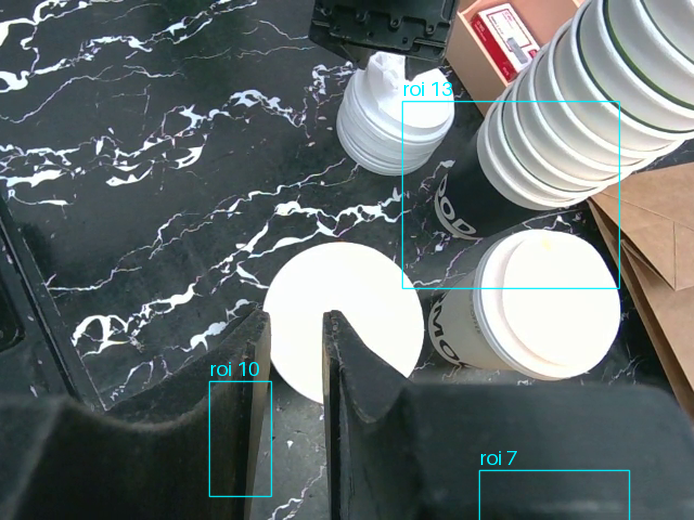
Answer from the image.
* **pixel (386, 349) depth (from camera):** 24 cm
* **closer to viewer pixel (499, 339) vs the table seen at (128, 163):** pixel (499, 339)
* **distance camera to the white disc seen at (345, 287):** 24 cm
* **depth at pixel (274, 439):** 33 cm
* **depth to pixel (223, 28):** 41 cm
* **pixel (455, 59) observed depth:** 46 cm
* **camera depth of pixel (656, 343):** 39 cm
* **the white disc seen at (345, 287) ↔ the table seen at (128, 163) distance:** 22 cm
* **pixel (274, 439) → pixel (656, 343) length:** 31 cm
